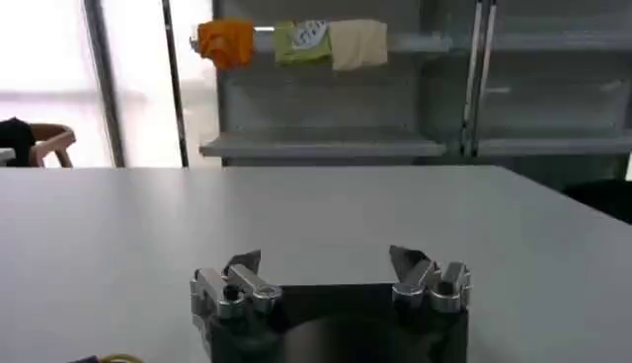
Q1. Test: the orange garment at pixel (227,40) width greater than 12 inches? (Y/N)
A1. N

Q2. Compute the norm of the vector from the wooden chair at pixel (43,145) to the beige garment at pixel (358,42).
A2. 52.8 inches

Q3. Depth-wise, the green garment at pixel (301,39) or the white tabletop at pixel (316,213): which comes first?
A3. the white tabletop

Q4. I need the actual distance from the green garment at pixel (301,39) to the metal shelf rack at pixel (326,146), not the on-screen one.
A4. 14.5 inches

